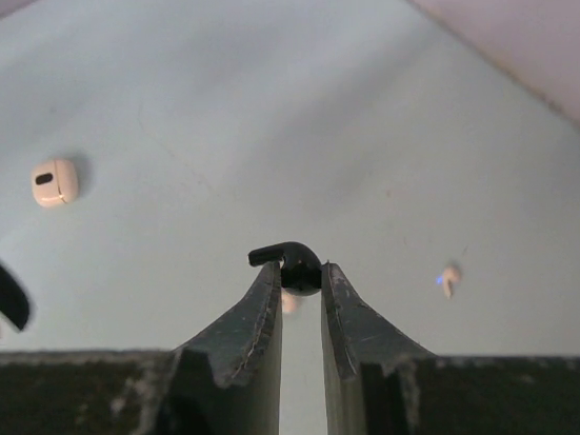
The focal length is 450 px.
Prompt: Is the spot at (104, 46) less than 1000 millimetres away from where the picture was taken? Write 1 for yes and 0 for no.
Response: 1

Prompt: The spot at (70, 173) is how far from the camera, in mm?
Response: Roughly 500 millimetres from the viewpoint.

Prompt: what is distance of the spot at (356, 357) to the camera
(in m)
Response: Roughly 0.073 metres.

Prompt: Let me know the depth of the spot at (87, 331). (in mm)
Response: The depth is 450 millimetres.

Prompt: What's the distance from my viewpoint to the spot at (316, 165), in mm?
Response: 531 millimetres from the camera.

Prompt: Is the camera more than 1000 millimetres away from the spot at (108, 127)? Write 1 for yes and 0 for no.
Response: 0

